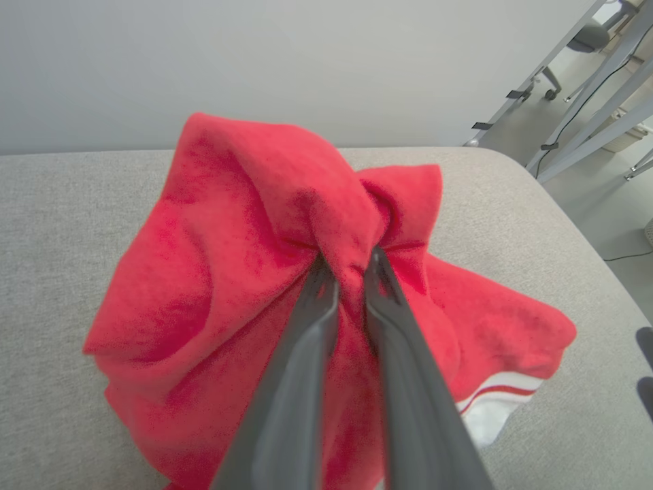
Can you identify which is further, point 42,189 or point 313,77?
point 313,77

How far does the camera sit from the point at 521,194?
551 millimetres

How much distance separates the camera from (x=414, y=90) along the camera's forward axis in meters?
0.573

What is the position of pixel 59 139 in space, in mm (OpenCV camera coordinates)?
(-372, -147, 458)

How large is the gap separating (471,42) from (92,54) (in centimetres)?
53.7

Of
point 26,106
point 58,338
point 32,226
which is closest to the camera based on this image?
point 58,338

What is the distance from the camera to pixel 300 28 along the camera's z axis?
42.2 centimetres

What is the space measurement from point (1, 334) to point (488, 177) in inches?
23.85

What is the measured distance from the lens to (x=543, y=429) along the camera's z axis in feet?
0.992

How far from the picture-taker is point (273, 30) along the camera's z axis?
1.360 feet

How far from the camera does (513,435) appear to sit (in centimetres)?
28.3

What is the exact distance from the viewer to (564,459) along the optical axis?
0.297 metres

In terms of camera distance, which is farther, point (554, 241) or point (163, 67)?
point (554, 241)

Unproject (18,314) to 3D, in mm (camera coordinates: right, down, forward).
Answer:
(-181, 41, 196)

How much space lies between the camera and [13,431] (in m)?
0.168

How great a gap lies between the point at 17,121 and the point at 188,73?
227mm

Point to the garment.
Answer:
(230, 272)

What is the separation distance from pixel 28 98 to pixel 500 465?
2.099 feet
